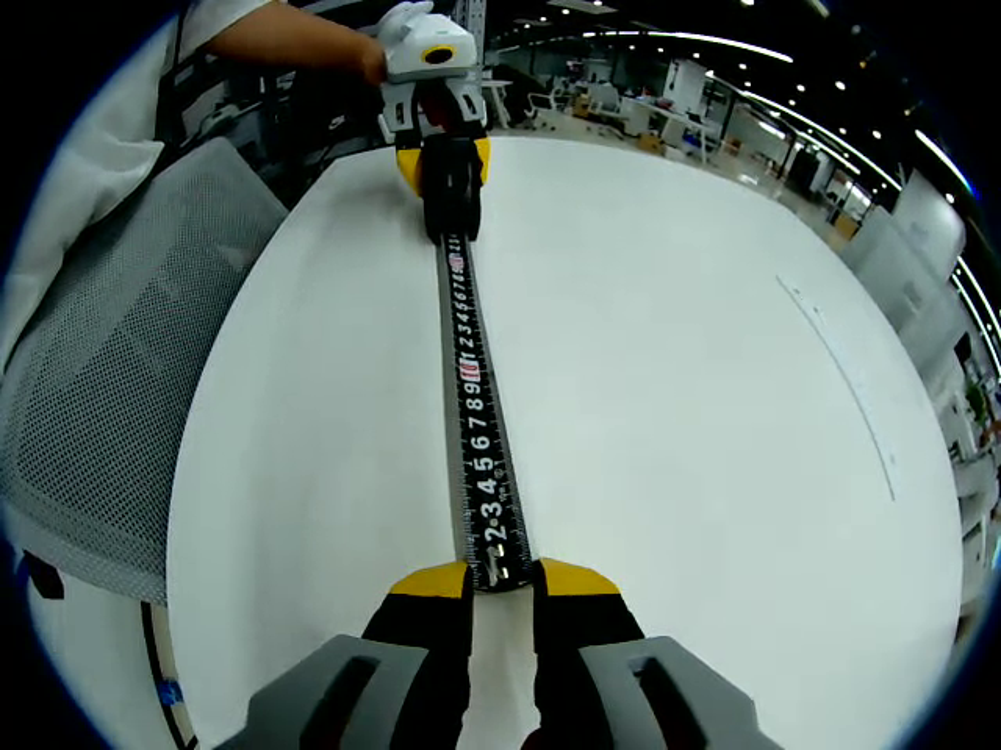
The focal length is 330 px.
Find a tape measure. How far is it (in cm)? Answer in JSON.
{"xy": [498, 555], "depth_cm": 11.4}
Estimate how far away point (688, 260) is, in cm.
25.3
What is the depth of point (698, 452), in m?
0.16
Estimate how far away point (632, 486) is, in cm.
14.8
